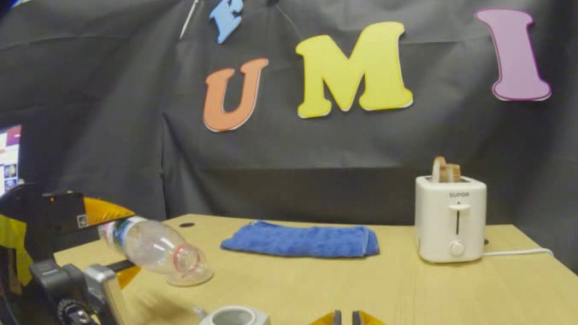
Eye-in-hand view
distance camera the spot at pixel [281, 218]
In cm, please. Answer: It's roughly 84.9 centimeters from the lens.
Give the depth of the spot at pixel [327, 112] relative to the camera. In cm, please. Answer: Close to 77.2 centimeters.
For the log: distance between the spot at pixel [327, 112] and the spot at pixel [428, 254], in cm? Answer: ~52.0 centimeters
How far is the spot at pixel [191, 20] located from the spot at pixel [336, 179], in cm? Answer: Around 137.2 centimeters.
